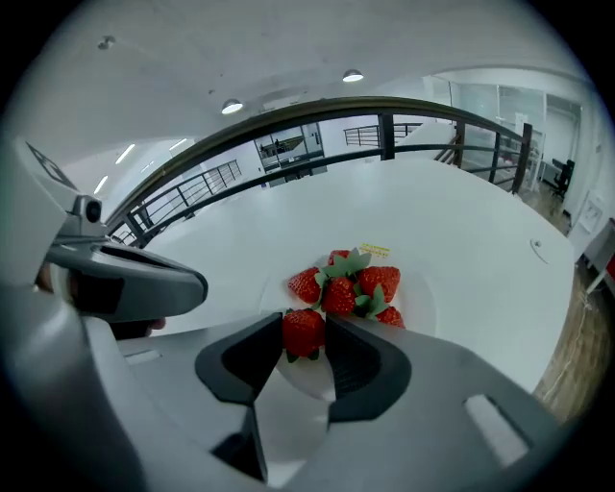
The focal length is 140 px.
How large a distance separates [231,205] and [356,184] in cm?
40.0

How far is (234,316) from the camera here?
134 mm

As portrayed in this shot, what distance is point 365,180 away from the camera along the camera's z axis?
1.117 ft

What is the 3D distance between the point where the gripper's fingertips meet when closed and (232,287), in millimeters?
108

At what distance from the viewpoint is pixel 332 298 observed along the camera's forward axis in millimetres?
101

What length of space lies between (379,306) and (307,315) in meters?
0.052

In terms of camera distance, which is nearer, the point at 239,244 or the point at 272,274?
the point at 272,274

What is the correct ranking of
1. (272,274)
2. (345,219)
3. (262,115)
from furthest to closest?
(262,115), (345,219), (272,274)

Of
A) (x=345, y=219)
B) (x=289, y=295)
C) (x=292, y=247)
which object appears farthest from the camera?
(x=345, y=219)

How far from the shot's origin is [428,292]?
0.106 metres

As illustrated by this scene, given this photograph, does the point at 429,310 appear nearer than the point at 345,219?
Yes

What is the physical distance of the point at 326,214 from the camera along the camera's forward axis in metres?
0.250

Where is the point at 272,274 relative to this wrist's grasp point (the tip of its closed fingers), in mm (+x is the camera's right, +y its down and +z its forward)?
(-35, -15, 64)

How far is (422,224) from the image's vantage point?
174 millimetres

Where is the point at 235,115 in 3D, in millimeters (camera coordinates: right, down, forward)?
(-2554, -4582, 3871)

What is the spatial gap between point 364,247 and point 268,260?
0.414ft

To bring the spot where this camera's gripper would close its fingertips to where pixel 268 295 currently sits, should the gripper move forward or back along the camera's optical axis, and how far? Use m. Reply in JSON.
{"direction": "forward", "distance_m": 0.040}

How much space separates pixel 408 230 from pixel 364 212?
0.077 meters

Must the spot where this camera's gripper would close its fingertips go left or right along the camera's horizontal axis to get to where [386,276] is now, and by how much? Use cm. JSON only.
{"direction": "right", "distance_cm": 7.0}

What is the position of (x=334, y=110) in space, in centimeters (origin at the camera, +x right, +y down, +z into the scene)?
(10.4, -49.3, 42.2)

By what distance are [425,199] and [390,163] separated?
0.285m

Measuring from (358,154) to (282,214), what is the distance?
1.675 feet

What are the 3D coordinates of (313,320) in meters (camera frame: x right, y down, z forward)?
(0.005, 0.055, 0.095)

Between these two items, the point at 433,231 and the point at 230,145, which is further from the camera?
the point at 230,145

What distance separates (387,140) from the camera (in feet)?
1.699

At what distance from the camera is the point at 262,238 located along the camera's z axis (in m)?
0.238

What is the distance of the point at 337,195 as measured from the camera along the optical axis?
0.303 metres
